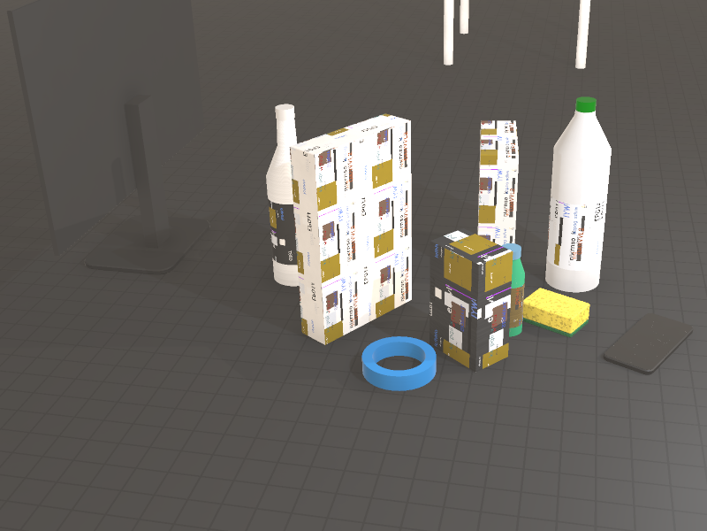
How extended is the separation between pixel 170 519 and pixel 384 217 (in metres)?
0.562

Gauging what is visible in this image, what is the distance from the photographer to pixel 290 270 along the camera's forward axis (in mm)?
1607

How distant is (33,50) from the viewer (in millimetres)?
1355

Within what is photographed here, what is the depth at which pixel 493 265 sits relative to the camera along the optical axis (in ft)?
4.295

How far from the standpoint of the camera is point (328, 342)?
1451 millimetres

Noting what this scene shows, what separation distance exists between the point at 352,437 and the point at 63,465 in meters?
0.368

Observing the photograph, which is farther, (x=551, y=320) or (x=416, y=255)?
(x=416, y=255)

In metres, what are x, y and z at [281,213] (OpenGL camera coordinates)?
(-0.117, 0.084, -1.563)

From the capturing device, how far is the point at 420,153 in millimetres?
2166

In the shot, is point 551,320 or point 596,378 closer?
point 596,378

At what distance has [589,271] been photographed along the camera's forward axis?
1.554 meters

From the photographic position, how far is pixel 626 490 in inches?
44.69

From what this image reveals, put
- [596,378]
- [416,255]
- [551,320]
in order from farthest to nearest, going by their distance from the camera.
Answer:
[416,255]
[551,320]
[596,378]

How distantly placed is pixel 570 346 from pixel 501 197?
0.267m

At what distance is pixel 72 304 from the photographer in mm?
1588

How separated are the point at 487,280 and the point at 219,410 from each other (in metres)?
0.406

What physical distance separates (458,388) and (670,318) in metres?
0.387

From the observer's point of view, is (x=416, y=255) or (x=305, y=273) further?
(x=416, y=255)

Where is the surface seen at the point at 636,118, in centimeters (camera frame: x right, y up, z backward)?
(68.9, 35.8, -233.3)

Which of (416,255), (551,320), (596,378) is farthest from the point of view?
(416,255)

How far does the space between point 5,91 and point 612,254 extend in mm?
1839

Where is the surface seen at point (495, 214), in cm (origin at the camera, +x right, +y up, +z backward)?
(22.9, 8.2, -154.8)

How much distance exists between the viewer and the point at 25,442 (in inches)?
49.58
